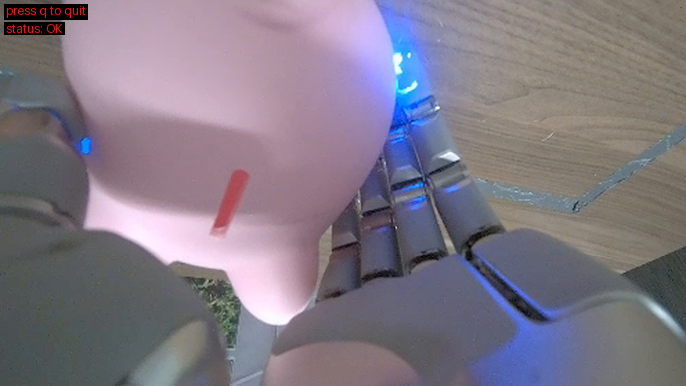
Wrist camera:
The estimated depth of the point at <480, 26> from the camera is 147 mm.
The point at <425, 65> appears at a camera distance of 161 mm.
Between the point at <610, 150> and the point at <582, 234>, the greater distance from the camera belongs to the point at <582, 234>.
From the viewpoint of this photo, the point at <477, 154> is 203 mm away.
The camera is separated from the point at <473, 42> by 152 mm.
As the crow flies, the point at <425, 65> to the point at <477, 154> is 74 mm.
